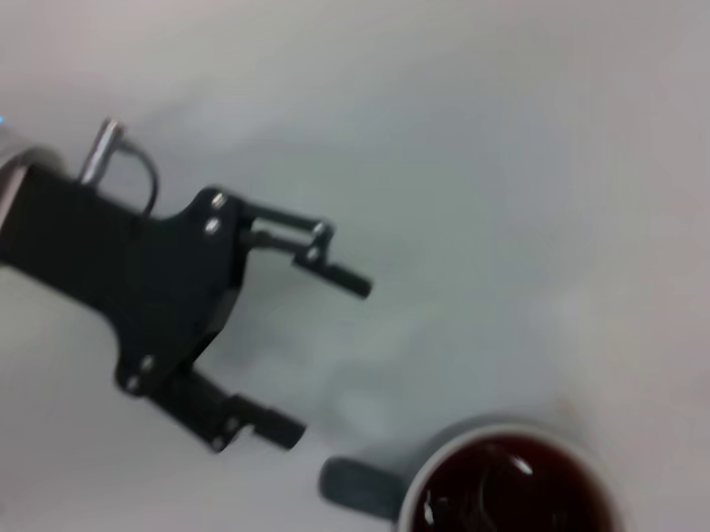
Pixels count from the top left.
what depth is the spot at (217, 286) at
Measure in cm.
26.7 cm from the camera.

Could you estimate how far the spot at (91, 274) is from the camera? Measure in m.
Depth: 0.276 m.

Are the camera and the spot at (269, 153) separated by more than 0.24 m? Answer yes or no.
Yes.

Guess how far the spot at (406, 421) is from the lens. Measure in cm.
33.3 cm from the camera.

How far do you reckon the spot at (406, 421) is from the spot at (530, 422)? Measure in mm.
Close to 60 mm.

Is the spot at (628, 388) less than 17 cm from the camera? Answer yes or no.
No.

